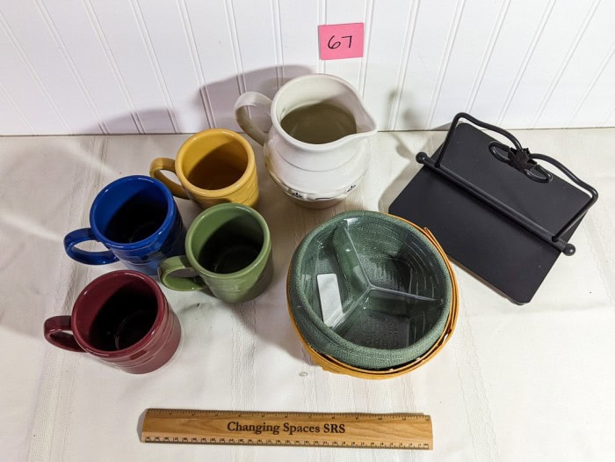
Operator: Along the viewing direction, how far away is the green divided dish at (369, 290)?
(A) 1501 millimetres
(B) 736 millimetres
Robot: (B) 736 millimetres
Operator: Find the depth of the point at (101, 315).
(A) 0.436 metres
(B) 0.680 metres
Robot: (B) 0.680 metres
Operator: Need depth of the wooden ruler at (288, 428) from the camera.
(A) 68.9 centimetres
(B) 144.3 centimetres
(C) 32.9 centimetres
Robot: (A) 68.9 centimetres
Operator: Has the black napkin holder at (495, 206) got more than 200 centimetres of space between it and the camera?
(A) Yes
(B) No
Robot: (B) No
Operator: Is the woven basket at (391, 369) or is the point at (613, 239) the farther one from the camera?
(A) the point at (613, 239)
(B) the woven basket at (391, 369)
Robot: (A) the point at (613, 239)
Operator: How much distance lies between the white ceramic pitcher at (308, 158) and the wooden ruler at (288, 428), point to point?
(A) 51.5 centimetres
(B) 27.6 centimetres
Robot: (B) 27.6 centimetres
